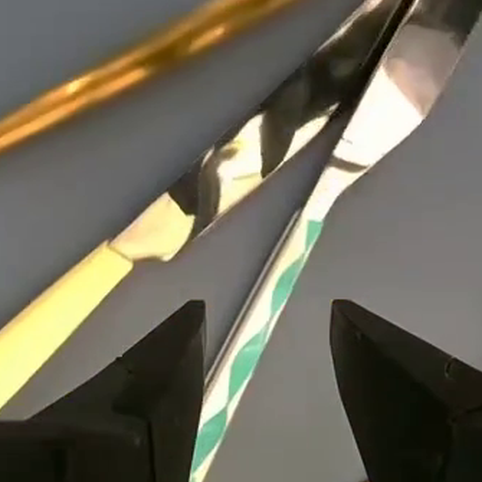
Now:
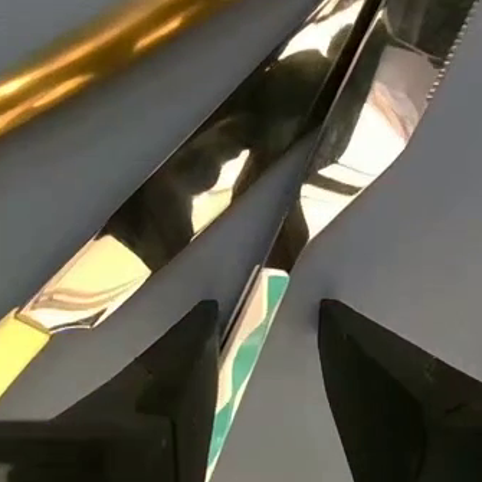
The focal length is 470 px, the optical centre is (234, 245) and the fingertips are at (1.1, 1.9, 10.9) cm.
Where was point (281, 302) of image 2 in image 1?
[315, 242]
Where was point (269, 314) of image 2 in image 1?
[306, 251]
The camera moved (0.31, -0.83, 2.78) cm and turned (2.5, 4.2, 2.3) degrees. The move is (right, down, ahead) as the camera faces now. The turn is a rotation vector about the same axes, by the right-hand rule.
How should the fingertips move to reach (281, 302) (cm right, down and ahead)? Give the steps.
Same point in image 1: (315, 242)
Lens distortion: small
With the camera's turn undone = (315, 242) rotated by (-2.5, -4.2, -2.3) degrees = (280, 260)
Parallax in y = 260 - 302 = -42 px
Pixels from centre = 260 - 245 = 15 px
Depth = (focal length * move down - pixels from centre * move ahead) / parallax = (470 * (-0.83) - 15 * 2.78) / (-42) = (-390.1 - 41.7) / (-42) = -431.8 / (-42) = 10.3 cm
Right of the camera = (x - centre x) * depth / focal length = (281 - 234) * 10.3 / 470 = 1.0 cm
Down from the camera = (y - centre y) * depth / focal length = (302 - 245) * 10.3 / 470 = 1.2 cm
Offset = (right, down, depth) - fingertips = (1.0, 1.2, 10.3) - (1.1, 1.9, 10.9) = (-0.1, -0.7, -0.6) cm
Is that point where the fingertips would close? yes
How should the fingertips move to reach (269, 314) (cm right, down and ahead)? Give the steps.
Same point in image 1: (306, 251)
Lens distortion: small
With the camera's turn undone = (306, 251) rotated by (-2.5, -4.2, -2.3) degrees = (272, 269)
Parallax in y = 269 - 314 = -45 px
Pixels from centre = 269 - 245 = 24 px
Depth = (focal length * move down - pixels from centre * move ahead) / parallax = (470 * (-0.83) - 24 * 2.78) / (-45) = (-390.1 - 66.72) / (-45) = -456.82 / (-45) = 10.2 cm
Right of the camera = (x - centre x) * depth / focal length = (269 - 234) * 10.2 / 470 = 0.8 cm
Down from the camera = (y - centre y) * depth / focal length = (314 - 245) * 10.2 / 470 = 1.5 cm
Offset = (right, down, depth) - fingertips = (0.8, 1.5, 10.2) - (1.1, 1.9, 10.9) = (-0.3, -0.4, -0.7) cm
Is that point where the fingertips would close? yes
